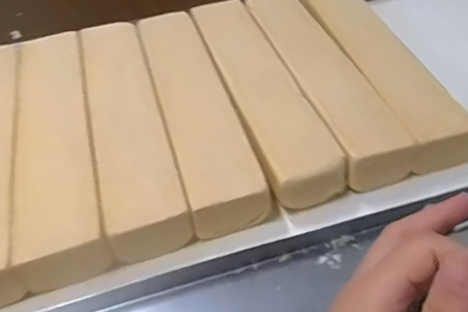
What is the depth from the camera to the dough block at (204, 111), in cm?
61.4
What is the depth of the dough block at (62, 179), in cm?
57.0
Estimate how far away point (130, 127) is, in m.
0.564
